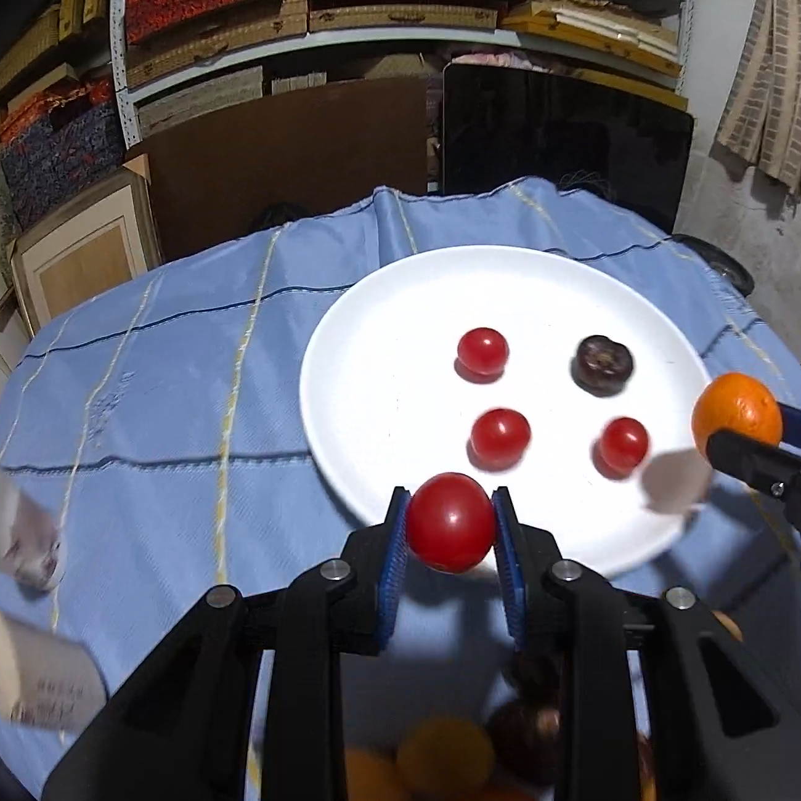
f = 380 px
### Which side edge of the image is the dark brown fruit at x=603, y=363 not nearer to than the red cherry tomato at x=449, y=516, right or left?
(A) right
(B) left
(B) left

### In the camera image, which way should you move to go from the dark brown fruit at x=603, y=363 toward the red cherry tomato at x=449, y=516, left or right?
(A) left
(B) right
(A) left

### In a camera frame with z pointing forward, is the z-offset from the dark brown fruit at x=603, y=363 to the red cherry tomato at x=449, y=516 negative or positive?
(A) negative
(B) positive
(A) negative

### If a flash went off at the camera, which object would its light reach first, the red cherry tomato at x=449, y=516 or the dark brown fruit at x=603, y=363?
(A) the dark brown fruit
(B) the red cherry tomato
(B) the red cherry tomato

